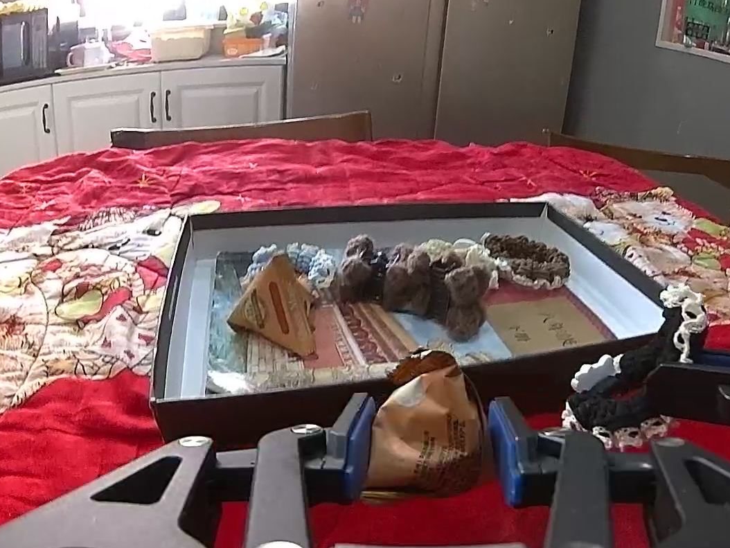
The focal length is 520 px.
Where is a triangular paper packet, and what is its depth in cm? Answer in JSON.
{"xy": [274, 314], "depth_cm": 28.4}
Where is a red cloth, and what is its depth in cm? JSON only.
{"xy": [57, 453], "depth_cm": 19.9}
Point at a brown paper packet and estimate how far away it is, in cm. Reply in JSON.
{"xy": [428, 432], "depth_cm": 13.4}
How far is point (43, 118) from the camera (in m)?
1.438
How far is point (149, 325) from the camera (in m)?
0.302
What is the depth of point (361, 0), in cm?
132.2
